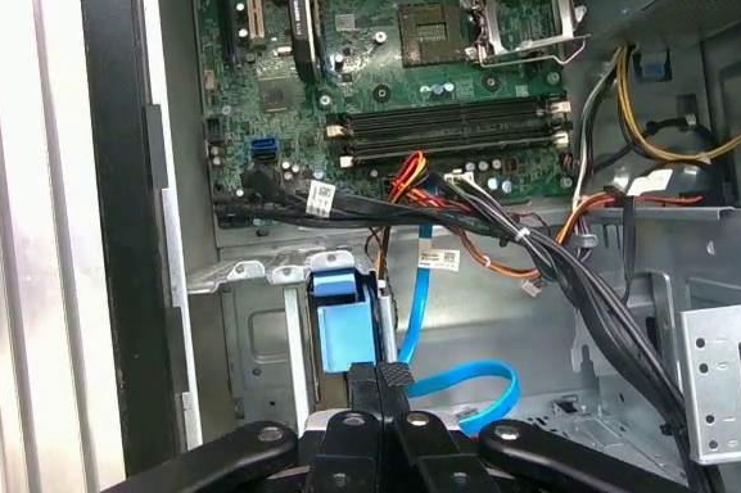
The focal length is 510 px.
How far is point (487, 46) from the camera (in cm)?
34.3
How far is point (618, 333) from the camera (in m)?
0.24
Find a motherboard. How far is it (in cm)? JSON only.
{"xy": [385, 18], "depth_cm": 34.6}
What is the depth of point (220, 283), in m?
0.20
